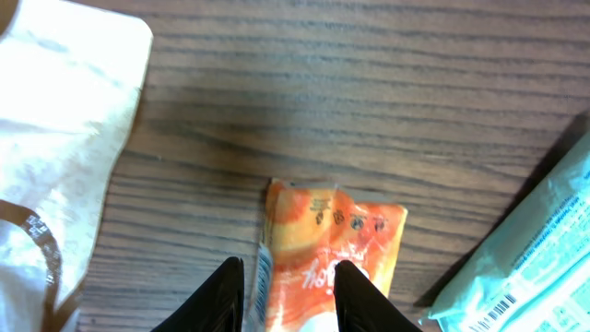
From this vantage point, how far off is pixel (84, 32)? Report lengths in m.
0.110 m.
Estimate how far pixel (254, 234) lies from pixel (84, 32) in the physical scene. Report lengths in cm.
10.3 cm.
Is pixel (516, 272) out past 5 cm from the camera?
Yep.
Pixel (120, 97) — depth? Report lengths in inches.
4.3 in.
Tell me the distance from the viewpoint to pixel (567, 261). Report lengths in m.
0.128 m.
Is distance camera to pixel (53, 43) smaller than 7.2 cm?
Nope.
